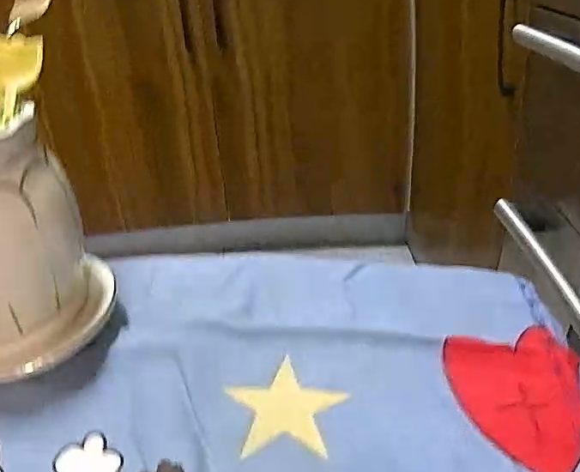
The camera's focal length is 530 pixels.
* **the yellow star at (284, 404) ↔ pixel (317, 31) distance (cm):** 93
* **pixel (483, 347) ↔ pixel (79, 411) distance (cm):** 19
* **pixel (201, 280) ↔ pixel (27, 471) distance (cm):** 14
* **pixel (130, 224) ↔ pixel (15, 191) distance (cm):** 104
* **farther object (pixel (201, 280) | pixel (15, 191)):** pixel (201, 280)
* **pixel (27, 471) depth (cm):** 18
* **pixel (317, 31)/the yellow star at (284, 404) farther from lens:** pixel (317, 31)
